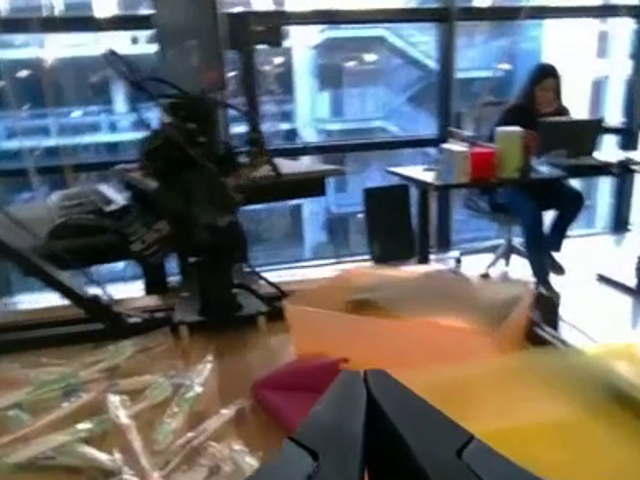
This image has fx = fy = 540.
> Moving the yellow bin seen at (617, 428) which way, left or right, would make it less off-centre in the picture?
left
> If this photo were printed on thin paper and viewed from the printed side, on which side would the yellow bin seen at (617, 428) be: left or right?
right
